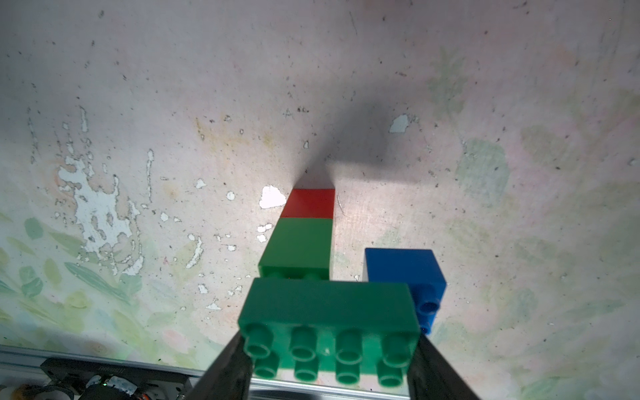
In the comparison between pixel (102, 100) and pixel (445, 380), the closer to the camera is pixel (445, 380).
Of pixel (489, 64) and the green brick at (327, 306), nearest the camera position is the green brick at (327, 306).
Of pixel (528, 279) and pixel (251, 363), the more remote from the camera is pixel (528, 279).
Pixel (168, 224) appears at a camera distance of 0.189 m.
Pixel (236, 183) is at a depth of 0.168 m.
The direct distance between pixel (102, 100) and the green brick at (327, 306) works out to 0.189 m.
